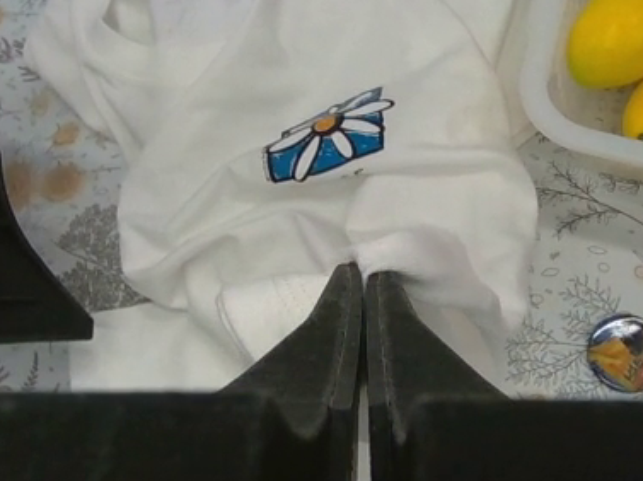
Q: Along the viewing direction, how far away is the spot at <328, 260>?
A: Around 39.7 centimeters.
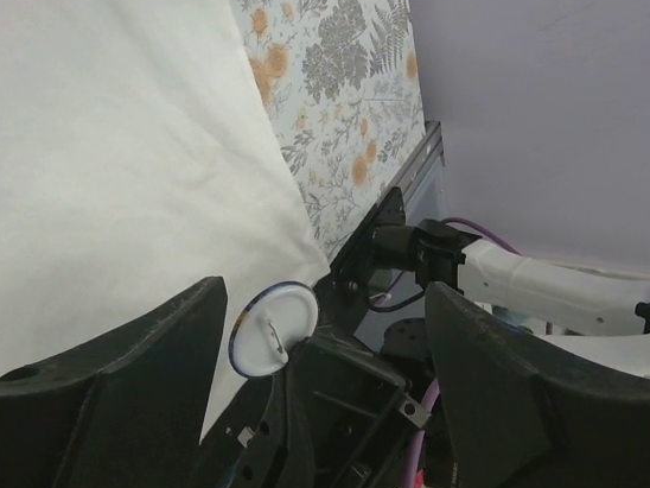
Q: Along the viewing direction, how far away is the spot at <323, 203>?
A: Around 53.4 centimeters.
